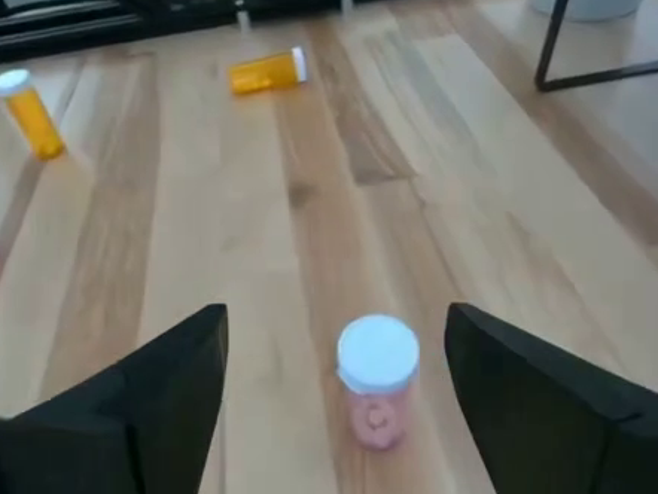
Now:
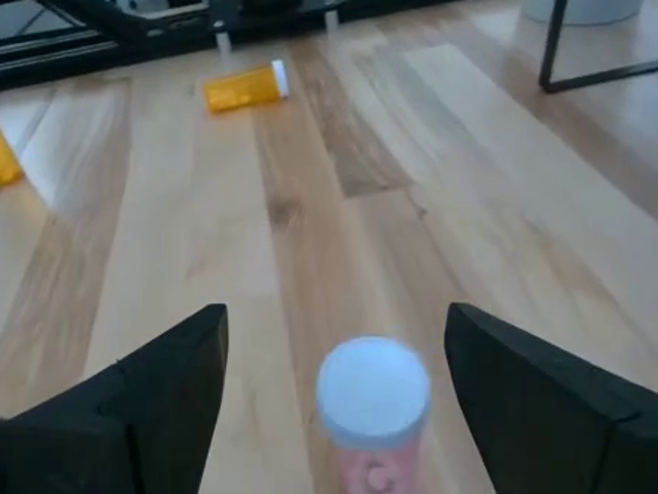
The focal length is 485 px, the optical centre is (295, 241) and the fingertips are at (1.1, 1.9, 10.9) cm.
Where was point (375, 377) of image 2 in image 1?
[379, 345]
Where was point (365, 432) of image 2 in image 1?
[371, 384]
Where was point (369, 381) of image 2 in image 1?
[374, 348]
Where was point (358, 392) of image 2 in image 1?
[367, 357]
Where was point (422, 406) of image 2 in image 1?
[412, 366]
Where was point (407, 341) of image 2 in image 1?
[406, 319]
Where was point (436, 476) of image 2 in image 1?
[423, 426]
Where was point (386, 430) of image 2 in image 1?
[384, 381]
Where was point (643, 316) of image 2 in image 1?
[596, 306]
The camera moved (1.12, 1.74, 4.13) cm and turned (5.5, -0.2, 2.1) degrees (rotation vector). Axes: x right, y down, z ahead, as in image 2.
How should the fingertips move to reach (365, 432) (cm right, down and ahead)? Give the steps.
In image 1: (371, 384)
Lens distortion: small
Without the rotation = (371, 384) rotated by (-5.5, 0.2, -2.1) degrees = (382, 433)
Parallax in x = 382 - 365 = 17 px
Pixels from centre = 382 - 295 = 87 px
Depth = (focal length * move right - pixels from centre * move ahead) / parallax = (485 * 1.12 - 87 * 4.13) / 17 = (543.2 - 359.31) / 17 = 183.89 / 17 = 10.8 cm
Right of the camera = (x - centre x) * depth / focal length = (365 - 295) * 10.8 / 485 = 1.6 cm
Down from the camera = (y - centre y) * depth / focal length = (432 - 241) * 10.8 / 485 = 4.3 cm
From the fingertips = (right, down, depth) - fingertips = (1.6, 4.3, 10.8) - (1.1, 1.9, 10.9) = (0.5, 2.4, -0.1) cm
Between the fingers? no
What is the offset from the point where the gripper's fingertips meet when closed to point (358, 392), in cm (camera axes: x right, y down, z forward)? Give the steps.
In image 1: (367, 357)
Lens distortion: small
Without the rotation = (367, 357) rotated by (-5.5, 0.2, -2.1) degrees = (376, 405)
Parallax in x = 376 - 358 = 18 px
Pixels from centre = 376 - 295 = 81 px
Depth = (focal length * move right - pixels from centre * move ahead) / parallax = (485 * 1.12 - 81 * 4.13) / 18 = (543.2 - 334.53) / 18 = 208.67 / 18 = 11.6 cm
Right of the camera = (x - centre x) * depth / focal length = (358 - 295) * 11.6 / 485 = 1.5 cm
Down from the camera = (y - centre y) * depth / focal length = (392 - 241) * 11.6 / 485 = 3.6 cm
From the fingertips = (right, down, depth) - fingertips = (1.5, 3.6, 11.6) - (1.1, 1.9, 10.9) = (0.4, 1.7, 0.7) cm
Between the fingers? no
